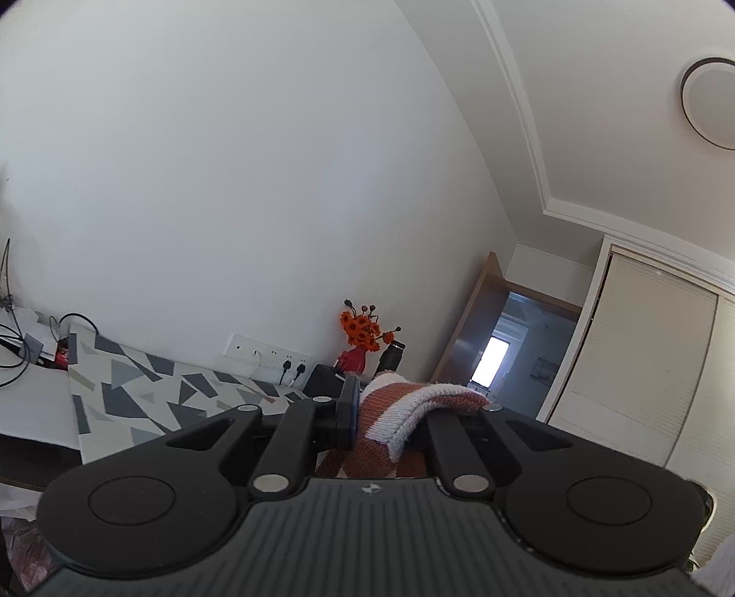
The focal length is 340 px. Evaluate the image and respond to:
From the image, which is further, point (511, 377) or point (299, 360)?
point (511, 377)

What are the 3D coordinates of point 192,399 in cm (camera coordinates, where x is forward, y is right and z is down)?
(82.1, -48.5, 27.1)

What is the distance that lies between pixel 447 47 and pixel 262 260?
1262 millimetres

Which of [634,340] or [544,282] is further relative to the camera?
[544,282]

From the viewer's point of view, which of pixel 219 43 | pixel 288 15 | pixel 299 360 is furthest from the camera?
pixel 299 360

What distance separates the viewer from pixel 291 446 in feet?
0.241

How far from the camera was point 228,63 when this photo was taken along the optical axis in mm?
776

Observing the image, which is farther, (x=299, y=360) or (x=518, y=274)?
(x=518, y=274)

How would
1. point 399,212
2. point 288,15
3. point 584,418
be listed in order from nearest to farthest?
point 288,15, point 399,212, point 584,418

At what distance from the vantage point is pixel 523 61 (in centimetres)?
117.2

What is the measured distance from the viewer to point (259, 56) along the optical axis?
833 mm

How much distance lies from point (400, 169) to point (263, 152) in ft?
2.263

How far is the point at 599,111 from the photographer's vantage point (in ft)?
3.847

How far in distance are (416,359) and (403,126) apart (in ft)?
4.380

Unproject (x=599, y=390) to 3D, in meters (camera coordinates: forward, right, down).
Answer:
(1.747, 1.438, 0.560)

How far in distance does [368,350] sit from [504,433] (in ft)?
4.932

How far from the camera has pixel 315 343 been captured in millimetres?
1412

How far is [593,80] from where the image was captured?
102.6 centimetres

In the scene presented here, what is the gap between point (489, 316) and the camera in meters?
2.659

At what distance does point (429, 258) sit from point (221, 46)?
1444mm

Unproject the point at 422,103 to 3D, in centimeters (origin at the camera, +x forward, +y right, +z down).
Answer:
(142.7, 25.3, -94.1)

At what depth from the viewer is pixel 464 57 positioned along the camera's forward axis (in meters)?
1.248

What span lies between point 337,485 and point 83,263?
96.2 centimetres
